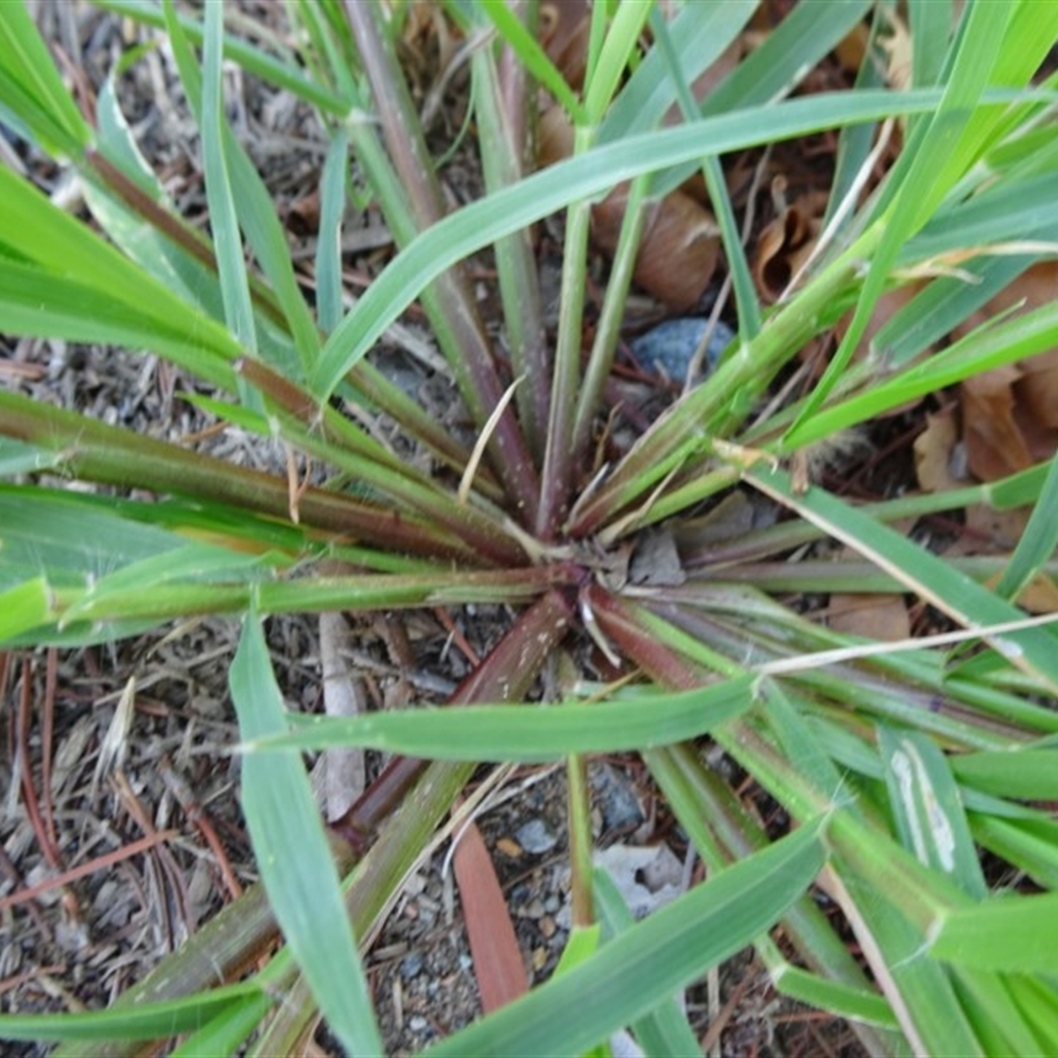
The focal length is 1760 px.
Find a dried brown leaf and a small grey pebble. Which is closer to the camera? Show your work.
Dried brown leaf: pixel (488, 925), depth ~ 37.4 cm
Small grey pebble: pixel (679, 345), depth ~ 42.9 cm
Compare the depths: 37.4 < 42.9
Answer: dried brown leaf
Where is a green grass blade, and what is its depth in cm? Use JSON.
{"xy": [571, 189], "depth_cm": 29.8}
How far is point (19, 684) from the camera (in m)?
0.394
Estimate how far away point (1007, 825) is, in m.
0.334
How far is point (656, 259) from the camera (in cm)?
42.2
